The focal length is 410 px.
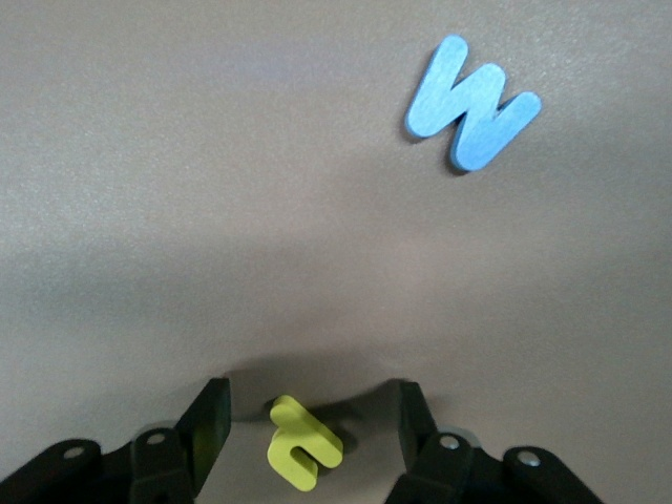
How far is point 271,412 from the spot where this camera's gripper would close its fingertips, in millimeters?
23

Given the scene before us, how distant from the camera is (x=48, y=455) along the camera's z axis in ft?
0.335

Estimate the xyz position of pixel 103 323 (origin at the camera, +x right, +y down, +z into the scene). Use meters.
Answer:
(-0.087, 0.025, 0.149)

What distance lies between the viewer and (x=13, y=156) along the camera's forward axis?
13.8 centimetres

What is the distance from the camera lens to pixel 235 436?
0.157 metres

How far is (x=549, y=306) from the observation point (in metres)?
0.148

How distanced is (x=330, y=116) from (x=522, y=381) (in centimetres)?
12.0

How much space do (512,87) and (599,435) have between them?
0.136m

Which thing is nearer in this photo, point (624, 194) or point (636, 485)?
point (624, 194)

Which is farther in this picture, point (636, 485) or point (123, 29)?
point (636, 485)

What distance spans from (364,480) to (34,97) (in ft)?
0.600

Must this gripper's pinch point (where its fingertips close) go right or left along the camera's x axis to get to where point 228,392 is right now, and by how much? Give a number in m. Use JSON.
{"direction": "left", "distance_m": 0.032}

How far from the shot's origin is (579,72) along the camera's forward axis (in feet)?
0.442

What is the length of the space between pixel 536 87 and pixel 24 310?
0.647ft

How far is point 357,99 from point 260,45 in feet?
0.118

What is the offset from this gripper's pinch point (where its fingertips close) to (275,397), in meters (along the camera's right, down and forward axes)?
(-0.014, -0.009, -0.010)

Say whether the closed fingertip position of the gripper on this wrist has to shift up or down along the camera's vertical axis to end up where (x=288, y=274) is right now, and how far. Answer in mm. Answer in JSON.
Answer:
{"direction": "up", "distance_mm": 56}

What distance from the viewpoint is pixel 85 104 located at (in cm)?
13.5

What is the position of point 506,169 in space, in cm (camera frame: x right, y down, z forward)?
(5.8, -3.0, 14.0)

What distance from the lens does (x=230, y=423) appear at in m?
0.156

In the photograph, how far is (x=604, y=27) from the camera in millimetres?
132

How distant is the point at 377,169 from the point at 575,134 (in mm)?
69

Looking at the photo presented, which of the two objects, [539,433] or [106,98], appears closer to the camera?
[106,98]

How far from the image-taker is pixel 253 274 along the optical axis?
0.146 metres

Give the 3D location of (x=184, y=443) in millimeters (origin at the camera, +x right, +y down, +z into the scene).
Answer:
(-45, 54, 117)
